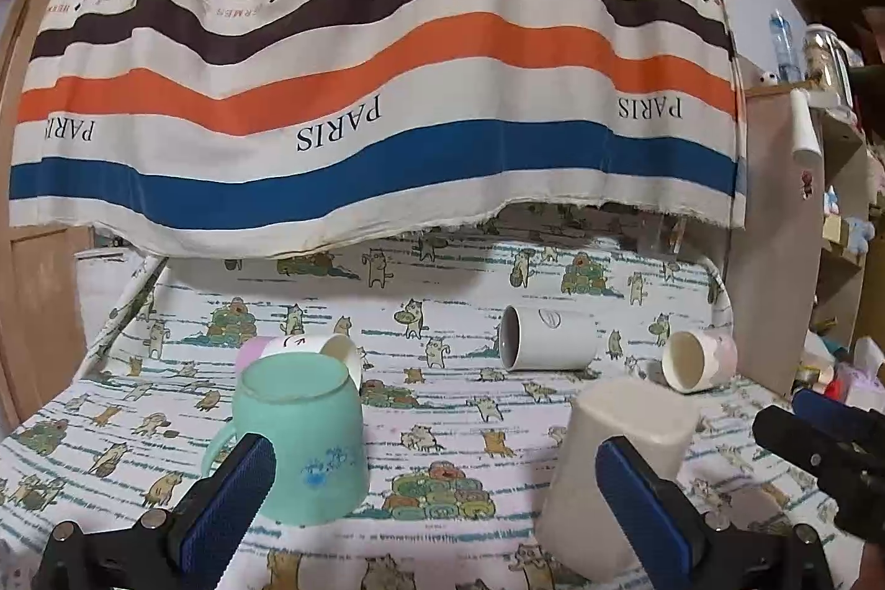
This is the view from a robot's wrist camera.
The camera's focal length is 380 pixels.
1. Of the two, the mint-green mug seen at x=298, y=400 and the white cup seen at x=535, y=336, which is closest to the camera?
the mint-green mug
